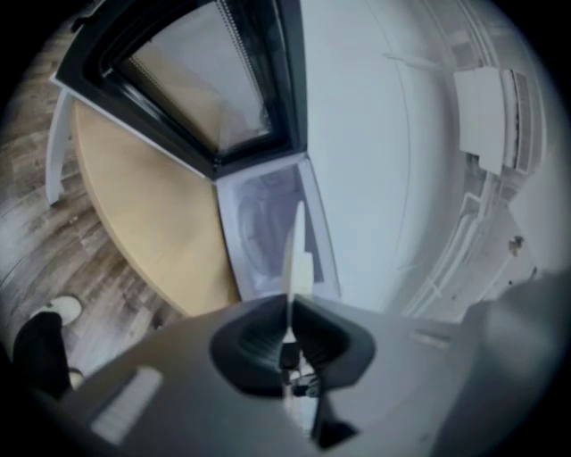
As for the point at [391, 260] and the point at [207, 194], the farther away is the point at [391, 260].
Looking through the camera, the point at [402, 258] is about 1630 millimetres away.
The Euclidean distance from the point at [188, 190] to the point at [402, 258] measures 2423 millimetres.
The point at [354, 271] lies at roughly 1622 millimetres from the camera.
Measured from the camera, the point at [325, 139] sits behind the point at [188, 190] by 642 millimetres.
